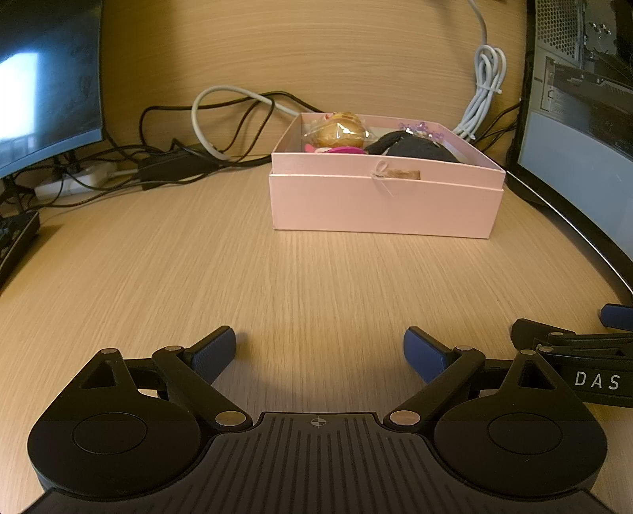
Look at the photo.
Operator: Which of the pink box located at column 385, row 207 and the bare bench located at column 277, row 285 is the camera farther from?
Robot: pink box
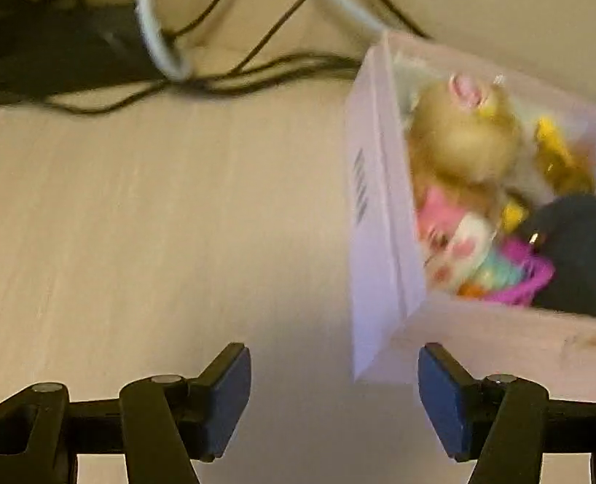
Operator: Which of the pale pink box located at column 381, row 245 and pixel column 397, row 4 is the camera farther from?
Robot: pixel column 397, row 4
